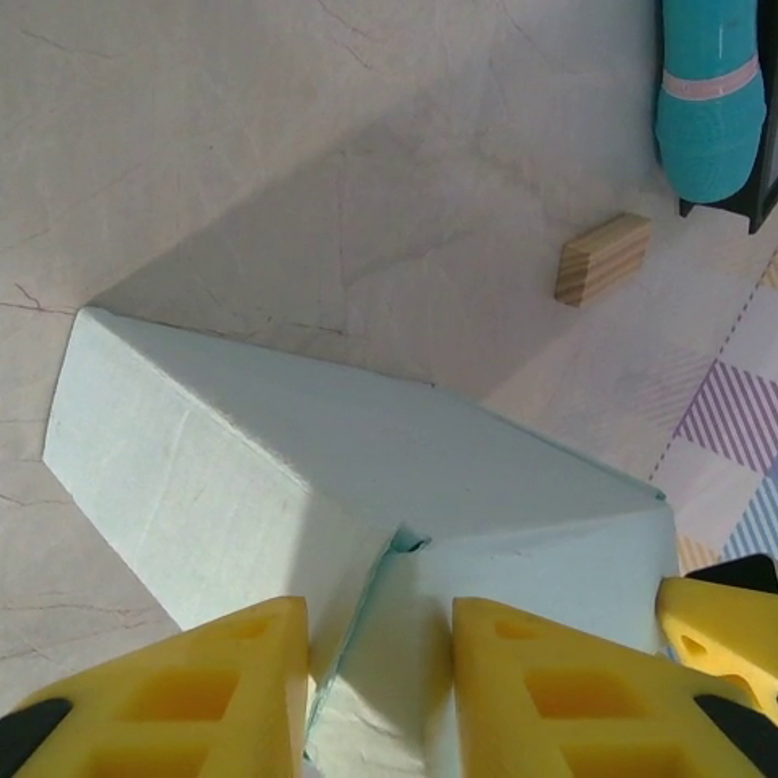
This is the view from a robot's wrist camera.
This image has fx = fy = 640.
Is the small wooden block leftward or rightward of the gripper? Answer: right
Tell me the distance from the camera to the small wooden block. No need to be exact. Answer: 30 centimeters
